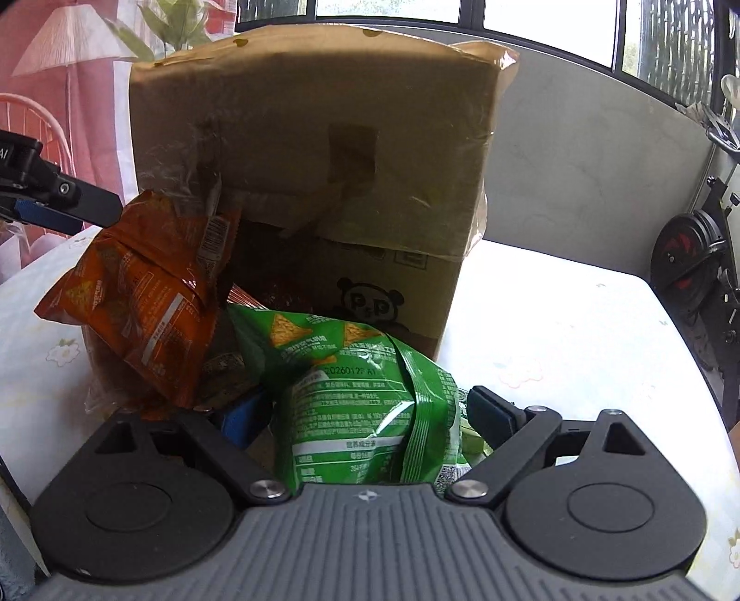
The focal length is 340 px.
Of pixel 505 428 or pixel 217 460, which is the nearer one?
pixel 217 460

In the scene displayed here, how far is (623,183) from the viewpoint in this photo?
3.955 feet

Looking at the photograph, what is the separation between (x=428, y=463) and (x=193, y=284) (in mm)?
157

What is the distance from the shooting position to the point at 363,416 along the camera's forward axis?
0.322 feet

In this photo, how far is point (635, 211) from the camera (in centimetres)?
126.0

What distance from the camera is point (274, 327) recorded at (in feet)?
0.395

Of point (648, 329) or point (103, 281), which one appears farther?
point (648, 329)

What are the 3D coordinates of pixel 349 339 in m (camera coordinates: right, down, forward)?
(-0.006, 0.011, 0.116)

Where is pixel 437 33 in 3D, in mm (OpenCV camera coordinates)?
(276, -1086, 1041)

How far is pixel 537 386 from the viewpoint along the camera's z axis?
24.1 centimetres

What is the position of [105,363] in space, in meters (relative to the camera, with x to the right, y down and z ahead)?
(-0.177, 0.038, 0.180)

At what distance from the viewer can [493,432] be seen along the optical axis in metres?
0.101

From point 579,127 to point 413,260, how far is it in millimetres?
1476

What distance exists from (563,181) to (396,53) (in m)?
1.500

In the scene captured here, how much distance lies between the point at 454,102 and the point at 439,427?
0.470 feet

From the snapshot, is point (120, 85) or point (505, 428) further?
point (120, 85)

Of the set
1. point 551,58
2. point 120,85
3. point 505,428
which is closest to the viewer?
point 505,428

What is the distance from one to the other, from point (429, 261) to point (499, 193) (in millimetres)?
1399

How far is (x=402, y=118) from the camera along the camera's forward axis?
0.155 metres

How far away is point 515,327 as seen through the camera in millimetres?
301

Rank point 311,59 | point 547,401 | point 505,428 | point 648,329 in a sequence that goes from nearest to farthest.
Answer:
point 505,428
point 311,59
point 547,401
point 648,329

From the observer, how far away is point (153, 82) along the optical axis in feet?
0.601

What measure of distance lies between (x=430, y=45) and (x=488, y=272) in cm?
29.0
